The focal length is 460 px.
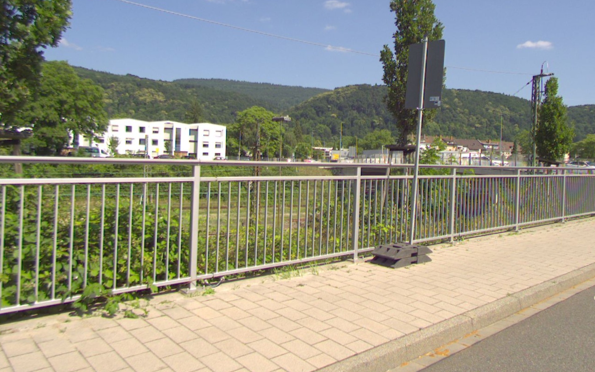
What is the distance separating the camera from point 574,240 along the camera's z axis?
834cm

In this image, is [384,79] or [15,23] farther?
[384,79]

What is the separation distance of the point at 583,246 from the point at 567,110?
23.7 feet

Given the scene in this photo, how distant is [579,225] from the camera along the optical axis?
406 inches

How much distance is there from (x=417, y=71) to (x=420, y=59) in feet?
0.55

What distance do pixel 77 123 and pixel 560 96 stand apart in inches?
3087

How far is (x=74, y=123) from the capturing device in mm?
72598

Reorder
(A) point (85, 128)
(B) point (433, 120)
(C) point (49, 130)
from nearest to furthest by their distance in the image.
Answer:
(B) point (433, 120)
(C) point (49, 130)
(A) point (85, 128)

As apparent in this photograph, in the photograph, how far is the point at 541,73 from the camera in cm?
3315

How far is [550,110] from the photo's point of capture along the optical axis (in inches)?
535

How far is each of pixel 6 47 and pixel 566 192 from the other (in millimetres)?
11486

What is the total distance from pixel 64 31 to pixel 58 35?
113 millimetres

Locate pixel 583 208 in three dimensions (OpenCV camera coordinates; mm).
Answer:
(7447, 557, 11825)

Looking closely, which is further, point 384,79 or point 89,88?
point 89,88

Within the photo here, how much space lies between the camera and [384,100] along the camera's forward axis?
30.4 feet

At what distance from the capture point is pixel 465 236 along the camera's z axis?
8.20 metres

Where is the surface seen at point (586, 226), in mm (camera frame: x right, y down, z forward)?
(6390, 858, 10047)

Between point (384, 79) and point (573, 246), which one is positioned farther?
point (384, 79)

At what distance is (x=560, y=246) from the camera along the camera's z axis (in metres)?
7.66

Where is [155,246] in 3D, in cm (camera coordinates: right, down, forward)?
(-1290, 521, 4244)

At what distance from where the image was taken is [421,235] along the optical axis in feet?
25.1

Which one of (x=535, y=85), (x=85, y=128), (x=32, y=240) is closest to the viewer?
(x=32, y=240)

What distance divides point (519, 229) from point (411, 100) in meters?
4.62
